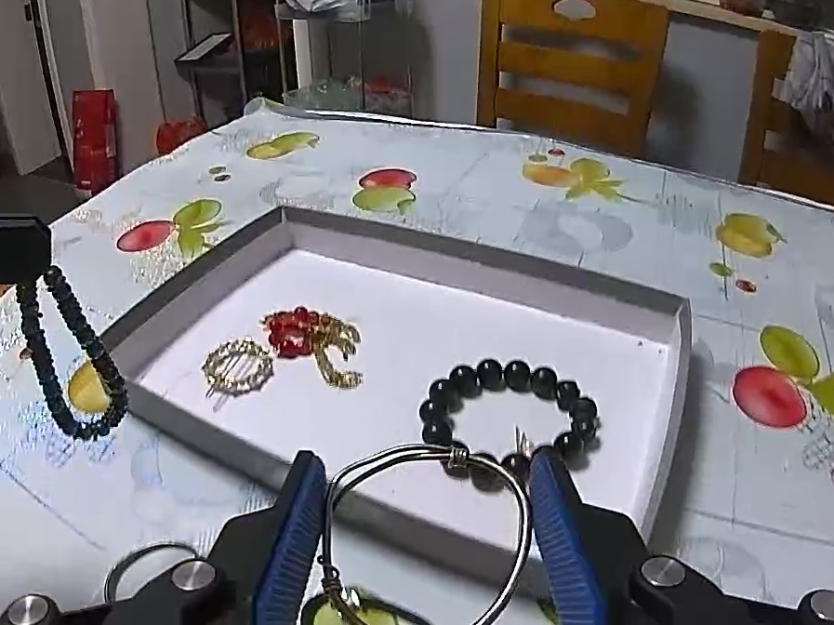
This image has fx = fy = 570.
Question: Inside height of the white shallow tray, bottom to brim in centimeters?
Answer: 3

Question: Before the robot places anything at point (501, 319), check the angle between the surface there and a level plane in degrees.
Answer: 3

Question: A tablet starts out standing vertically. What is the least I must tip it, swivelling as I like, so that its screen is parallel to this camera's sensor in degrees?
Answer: 37

